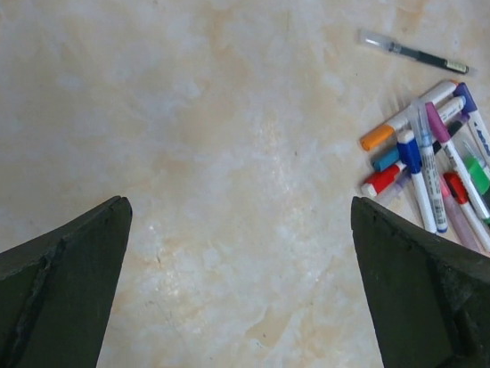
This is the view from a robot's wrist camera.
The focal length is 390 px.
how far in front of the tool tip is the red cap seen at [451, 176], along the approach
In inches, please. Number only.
5.5
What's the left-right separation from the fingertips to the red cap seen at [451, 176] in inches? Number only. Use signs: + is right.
8.1
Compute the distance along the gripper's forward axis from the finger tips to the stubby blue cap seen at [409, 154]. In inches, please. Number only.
5.3
